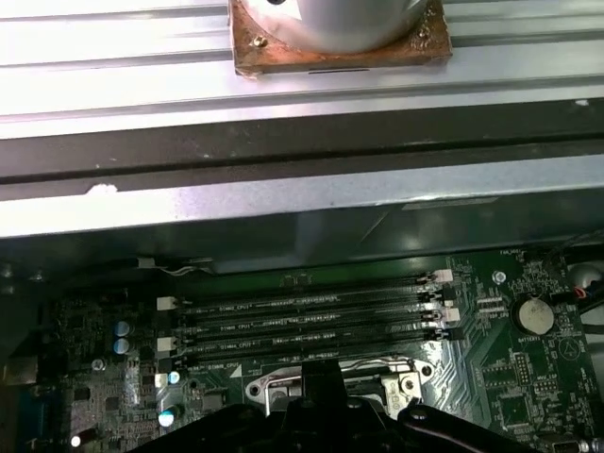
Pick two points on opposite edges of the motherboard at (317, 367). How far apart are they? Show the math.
Physical span ≈ 29.0 cm
Edges: (61, 389), (586, 345)
Apparent span = √((586 − 61)² + (389 − 345)²) = 527 px
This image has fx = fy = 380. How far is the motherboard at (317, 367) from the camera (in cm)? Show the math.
Depth = focal length × physical span ÷ apparent span = 380 × 29.0 ÷ 527 = 20.9 cm
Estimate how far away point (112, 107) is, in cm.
25.4
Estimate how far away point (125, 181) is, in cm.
6.8
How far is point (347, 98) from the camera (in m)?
0.27
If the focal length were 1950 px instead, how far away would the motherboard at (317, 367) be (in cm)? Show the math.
Depth = focal length × physical span ÷ apparent span = 1950 × 29.0 ÷ 527 = 107.3 cm
